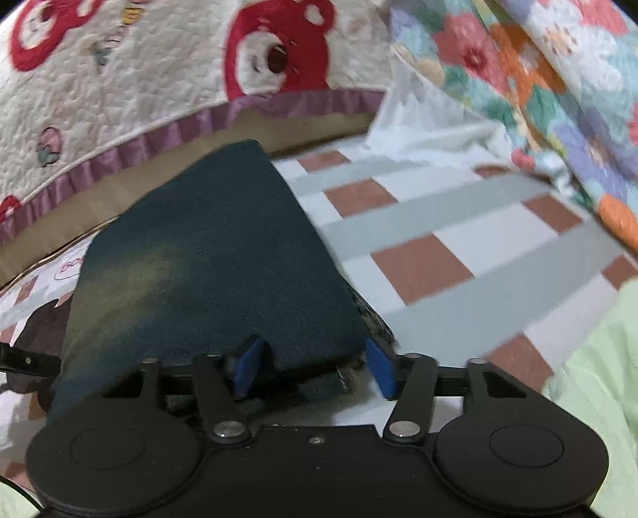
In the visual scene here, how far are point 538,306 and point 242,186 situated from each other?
24.4 centimetres

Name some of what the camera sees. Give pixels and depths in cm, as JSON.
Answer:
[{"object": "folded jeans", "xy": [223, 255], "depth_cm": 16.6}]

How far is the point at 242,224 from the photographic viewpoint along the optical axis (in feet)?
0.58

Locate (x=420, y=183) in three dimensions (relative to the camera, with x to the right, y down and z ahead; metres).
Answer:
(0.126, -0.115, 0.338)

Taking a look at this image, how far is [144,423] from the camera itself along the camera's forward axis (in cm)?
5.2

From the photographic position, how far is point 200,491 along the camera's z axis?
39 mm

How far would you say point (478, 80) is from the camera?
340 mm

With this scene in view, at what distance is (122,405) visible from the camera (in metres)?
0.06

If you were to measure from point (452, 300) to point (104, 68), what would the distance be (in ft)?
1.84

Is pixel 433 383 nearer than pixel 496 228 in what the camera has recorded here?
Yes

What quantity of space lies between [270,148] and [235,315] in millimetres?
411

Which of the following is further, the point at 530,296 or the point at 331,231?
the point at 331,231

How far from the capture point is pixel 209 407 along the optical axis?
0.205 ft

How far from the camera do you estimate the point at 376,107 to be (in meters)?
0.46

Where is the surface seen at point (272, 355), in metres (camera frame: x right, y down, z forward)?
(-0.020, 0.034, 0.125)

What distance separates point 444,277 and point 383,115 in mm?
354

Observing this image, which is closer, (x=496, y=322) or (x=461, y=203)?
(x=496, y=322)

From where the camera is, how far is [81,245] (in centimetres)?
41.1
